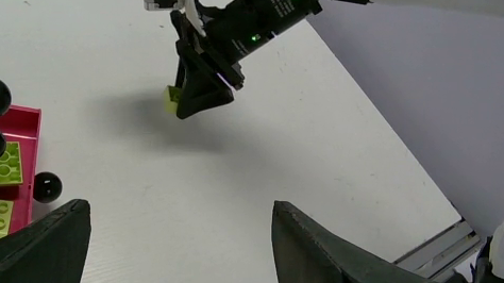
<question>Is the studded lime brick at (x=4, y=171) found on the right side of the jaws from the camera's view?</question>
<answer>nope</answer>
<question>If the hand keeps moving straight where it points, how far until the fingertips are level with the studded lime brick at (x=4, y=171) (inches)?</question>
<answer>about 6.2 in</answer>
